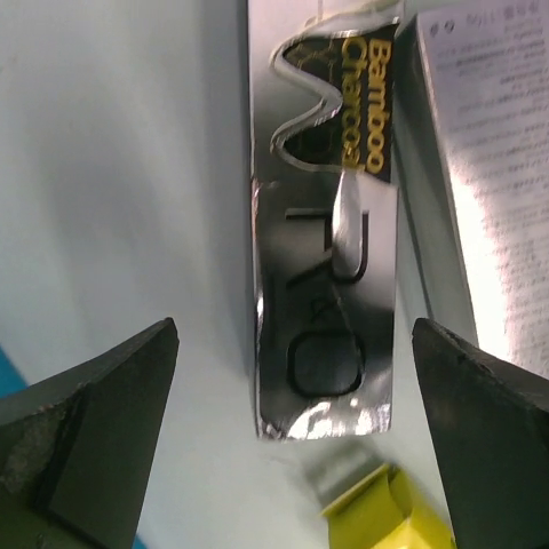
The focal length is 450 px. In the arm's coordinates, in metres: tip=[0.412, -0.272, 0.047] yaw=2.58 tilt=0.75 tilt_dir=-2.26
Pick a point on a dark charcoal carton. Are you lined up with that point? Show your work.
Dark charcoal carton: pixel (324, 286)
Where the gripper would land if lowered straight down: (293, 330)
Gap right in the picture ≈ 0.009 m
Gap up in the picture ≈ 0.016 m
Picture right, in the arm's axes = (cos(yaw), sin(yaw)) = (cos(2.58), sin(2.58)) = (-0.846, 0.533)
Picture up, in the arm's axes = (-sin(yaw), cos(yaw)) = (-0.533, -0.846)
Move = gap right * picture right + gap up * picture up = 0.009 * (-0.846, 0.533) + 0.016 * (-0.533, -0.846) = (-0.016, -0.009) m
Target = tip + move = (0.412, -0.272) + (-0.016, -0.009) = (0.396, -0.281) m
Length of the move = sqrt((-0.016)^2 + (-0.009)^2) = 0.018 m
Lined up (within 0.02 m)? 0.018 < 0.02, so yes
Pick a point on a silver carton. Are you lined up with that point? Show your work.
Silver carton: pixel (501, 205)
Where the gripper would land if lowered straight down: (293, 330)
Gap right in the picture ≈ 0.068 m
Gap up in the picture ≈ 0.040 m
Picture right, in the arm's axes = (cos(yaw), sin(yaw)) = (cos(2.58), sin(2.58)) = (-0.846, 0.533)
Picture up, in the arm's axes = (-sin(yaw), cos(yaw)) = (-0.533, -0.846)
Move = gap right * picture right + gap up * picture up = 0.068 * (-0.846, 0.533) + 0.040 * (-0.533, -0.846) = (-0.079, 0.002) m
Target = tip + move = (0.412, -0.272) + (-0.079, 0.002) = (0.333, -0.270) m
Length of the move = sqrt((-0.079)^2 + 0.002^2) = 0.079 m
Lined up (within 0.02 m)? 0.079 >= 0.02, so no
